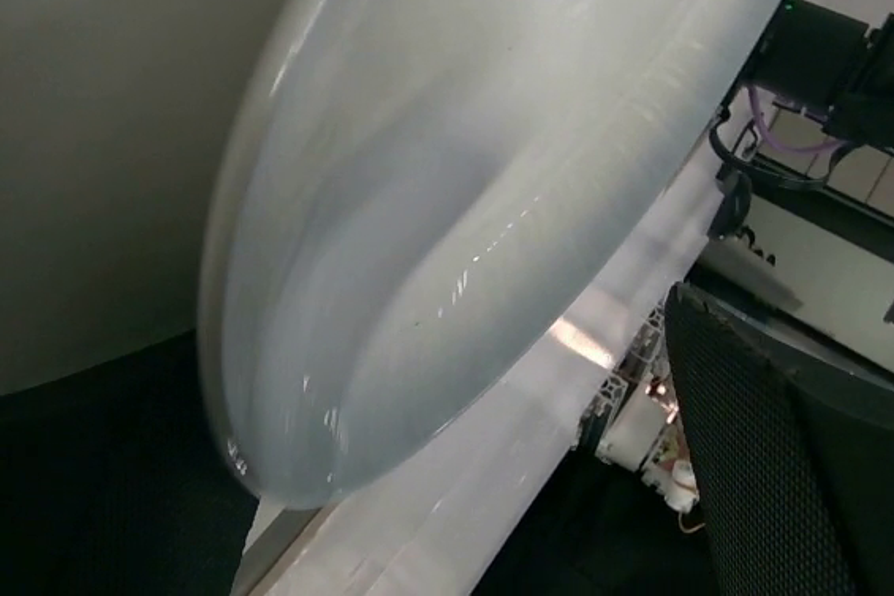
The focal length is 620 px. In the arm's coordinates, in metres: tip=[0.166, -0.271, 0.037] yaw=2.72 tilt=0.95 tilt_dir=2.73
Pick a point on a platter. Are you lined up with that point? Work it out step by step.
Platter: at (477, 152)
Where the gripper would land if it went straight down: (391, 236)
Gap right in the picture ≈ 0.036 m
Gap up in the picture ≈ 0.004 m
Picture right, in the arm's axes = (cos(yaw), sin(yaw)) = (cos(2.72), sin(2.72)) = (-0.912, 0.409)
Picture up, in the arm's axes = (-sin(yaw), cos(yaw)) = (-0.409, -0.912)
Move = gap right × picture right + gap up × picture up = 0.036 × (-0.912, 0.409) + 0.004 × (-0.409, -0.912) = (-0.034, 0.011) m
New position = tip + move = (0.166, -0.271) + (-0.034, 0.011) = (0.132, -0.260) m
Distance to move = √((-0.034)² + 0.011²) = 0.036 m
Lined up (within 0.02 m)? 0.036 ≥ 0.02, so no
